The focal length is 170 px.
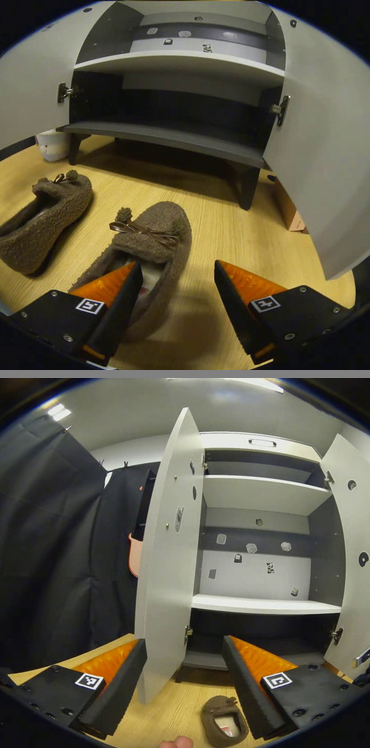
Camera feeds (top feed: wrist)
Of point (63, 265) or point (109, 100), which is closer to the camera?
point (63, 265)

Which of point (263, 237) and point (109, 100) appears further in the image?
point (109, 100)

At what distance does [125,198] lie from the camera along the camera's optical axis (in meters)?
0.31

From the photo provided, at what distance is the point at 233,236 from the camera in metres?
0.28

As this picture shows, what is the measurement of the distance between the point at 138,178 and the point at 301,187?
1.092 feet

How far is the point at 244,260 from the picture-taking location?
0.764ft

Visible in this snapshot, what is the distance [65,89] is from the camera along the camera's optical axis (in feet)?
0.81

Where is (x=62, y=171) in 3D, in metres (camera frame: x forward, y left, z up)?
(0.341, 0.322, 0.043)

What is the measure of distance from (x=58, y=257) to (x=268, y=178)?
615mm

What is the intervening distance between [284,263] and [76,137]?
22.04 inches

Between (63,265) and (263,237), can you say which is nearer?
(63,265)

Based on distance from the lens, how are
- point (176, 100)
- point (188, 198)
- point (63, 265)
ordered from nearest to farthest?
point (63, 265) < point (188, 198) < point (176, 100)

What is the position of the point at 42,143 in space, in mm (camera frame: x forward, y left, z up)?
(301, 384, 136)

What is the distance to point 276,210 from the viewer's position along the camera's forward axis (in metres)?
0.37

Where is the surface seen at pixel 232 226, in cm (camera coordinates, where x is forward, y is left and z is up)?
(29.8, -9.4, -9.1)

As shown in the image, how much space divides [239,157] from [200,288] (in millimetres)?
253

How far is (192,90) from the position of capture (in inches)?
18.09

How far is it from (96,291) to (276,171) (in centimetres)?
27.0

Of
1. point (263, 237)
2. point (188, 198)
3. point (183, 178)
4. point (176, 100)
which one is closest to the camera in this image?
point (263, 237)

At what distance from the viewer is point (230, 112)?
0.48 meters

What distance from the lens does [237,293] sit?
0.08 m

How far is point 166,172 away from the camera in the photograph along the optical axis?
42.7 centimetres

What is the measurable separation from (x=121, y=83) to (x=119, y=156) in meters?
0.34
